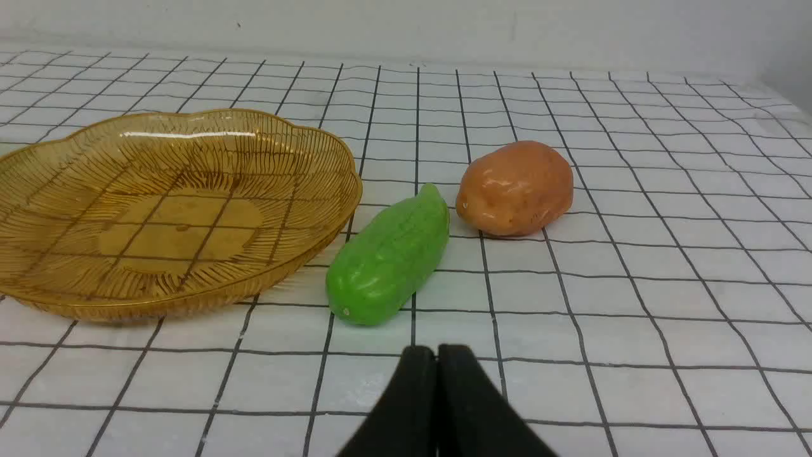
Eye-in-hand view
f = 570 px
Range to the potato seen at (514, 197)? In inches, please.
15.0 inches
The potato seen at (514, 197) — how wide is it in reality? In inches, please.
3.4 inches
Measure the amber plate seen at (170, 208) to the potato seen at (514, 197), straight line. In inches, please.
9.9 inches
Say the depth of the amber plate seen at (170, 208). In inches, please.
16.9 inches
